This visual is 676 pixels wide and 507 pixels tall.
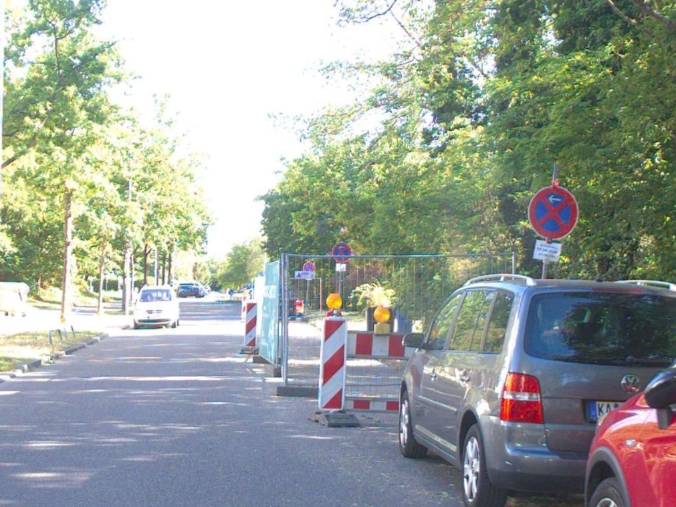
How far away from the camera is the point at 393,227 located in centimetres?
2195

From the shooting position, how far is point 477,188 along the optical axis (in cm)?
1999

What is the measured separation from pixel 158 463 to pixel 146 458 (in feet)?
1.04

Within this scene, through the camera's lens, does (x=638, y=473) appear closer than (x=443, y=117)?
Yes

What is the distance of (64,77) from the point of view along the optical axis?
25.2 metres

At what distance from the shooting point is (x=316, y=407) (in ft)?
47.2

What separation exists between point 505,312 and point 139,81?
34.5 meters

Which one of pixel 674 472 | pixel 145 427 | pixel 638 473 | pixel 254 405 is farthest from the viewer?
pixel 254 405

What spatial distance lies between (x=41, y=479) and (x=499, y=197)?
14594 mm

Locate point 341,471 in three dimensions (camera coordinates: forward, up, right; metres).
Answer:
(9.23, -1.78, 0.03)

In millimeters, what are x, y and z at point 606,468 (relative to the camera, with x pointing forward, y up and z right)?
(5743, -1091, 1427)

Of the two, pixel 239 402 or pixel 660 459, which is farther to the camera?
pixel 239 402

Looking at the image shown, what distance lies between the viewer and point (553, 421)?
698 centimetres

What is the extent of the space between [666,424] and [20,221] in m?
71.5

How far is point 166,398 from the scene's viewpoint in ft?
49.4

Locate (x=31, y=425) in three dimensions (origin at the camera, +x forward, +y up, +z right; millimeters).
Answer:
(12196, -1868, -3499)

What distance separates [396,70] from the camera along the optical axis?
2728 centimetres

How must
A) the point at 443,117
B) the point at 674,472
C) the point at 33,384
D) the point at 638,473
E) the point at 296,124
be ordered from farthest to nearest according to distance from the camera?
the point at 296,124, the point at 443,117, the point at 33,384, the point at 638,473, the point at 674,472

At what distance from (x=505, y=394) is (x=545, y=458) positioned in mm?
468

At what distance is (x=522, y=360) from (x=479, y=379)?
85 cm

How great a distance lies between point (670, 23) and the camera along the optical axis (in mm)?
11410

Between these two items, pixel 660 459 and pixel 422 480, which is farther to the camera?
pixel 422 480

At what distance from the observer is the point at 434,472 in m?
9.30
